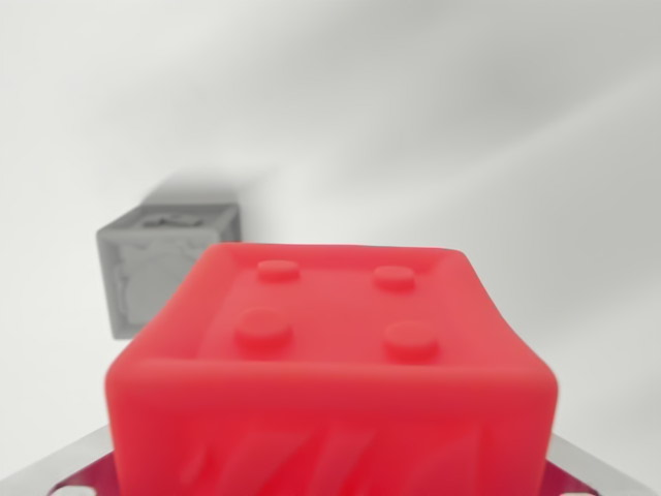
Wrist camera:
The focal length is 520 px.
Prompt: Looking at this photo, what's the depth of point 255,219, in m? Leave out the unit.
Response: 0.286

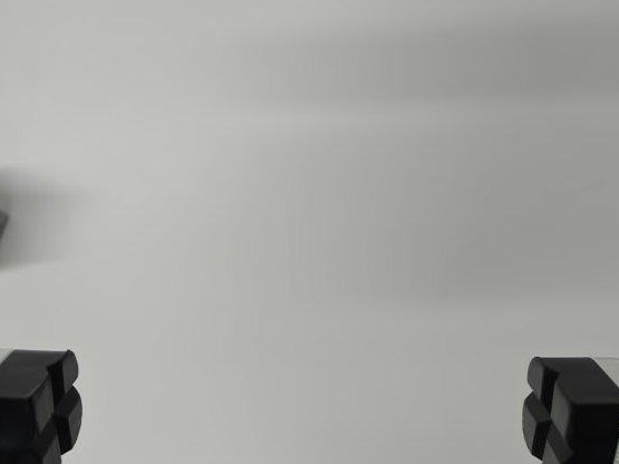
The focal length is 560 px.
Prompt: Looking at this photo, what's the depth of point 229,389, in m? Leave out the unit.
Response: 0.479

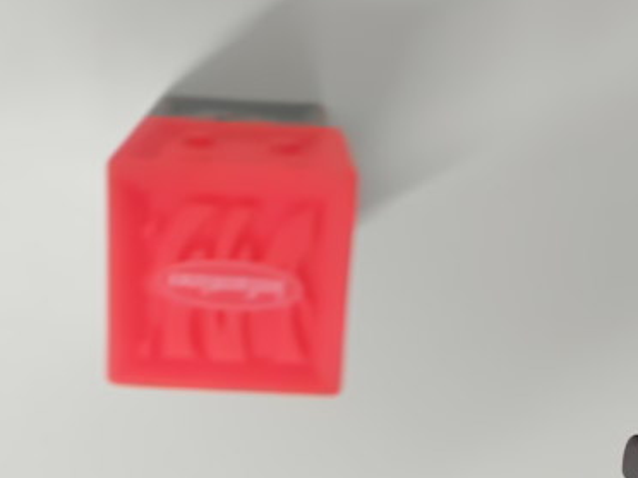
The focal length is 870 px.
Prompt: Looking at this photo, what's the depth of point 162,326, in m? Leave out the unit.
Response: 0.197

